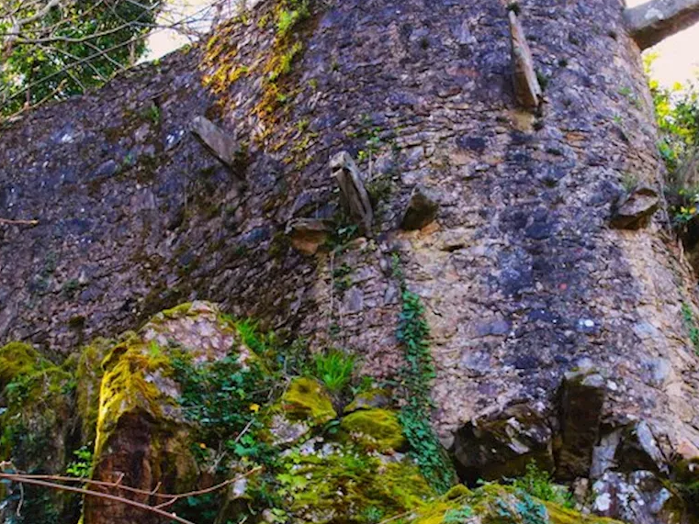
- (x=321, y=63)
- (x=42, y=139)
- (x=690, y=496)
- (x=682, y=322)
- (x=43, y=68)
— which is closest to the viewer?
(x=690, y=496)

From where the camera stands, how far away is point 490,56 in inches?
319

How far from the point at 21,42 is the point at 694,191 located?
4904mm

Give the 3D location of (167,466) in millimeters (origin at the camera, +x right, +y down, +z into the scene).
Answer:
(-982, 1108, 5908)

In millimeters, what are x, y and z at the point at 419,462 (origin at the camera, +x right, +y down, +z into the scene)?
(395, 1135, 6102)

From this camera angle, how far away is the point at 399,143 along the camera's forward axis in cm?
780

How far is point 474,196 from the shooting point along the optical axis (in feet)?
24.4

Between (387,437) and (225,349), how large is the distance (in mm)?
1355

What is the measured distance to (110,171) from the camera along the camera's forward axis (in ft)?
33.2

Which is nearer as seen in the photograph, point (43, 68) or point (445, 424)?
point (445, 424)

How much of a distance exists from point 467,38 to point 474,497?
4404 millimetres

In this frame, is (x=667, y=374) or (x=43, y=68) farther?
(x=43, y=68)

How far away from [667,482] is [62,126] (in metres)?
7.15

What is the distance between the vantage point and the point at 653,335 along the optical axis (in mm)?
6927

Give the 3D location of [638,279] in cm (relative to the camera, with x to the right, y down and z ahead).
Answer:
(194, 12, 715)

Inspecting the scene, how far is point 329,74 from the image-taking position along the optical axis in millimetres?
8455

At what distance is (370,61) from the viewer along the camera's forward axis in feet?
27.3

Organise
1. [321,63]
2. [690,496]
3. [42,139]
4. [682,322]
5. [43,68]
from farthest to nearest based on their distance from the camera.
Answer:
1. [43,68]
2. [42,139]
3. [321,63]
4. [682,322]
5. [690,496]

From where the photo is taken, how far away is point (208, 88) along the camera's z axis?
9.67 meters

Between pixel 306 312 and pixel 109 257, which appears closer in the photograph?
pixel 306 312

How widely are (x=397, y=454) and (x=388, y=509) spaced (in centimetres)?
56

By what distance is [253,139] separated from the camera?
28.9 feet

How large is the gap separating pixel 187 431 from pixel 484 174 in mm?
2818
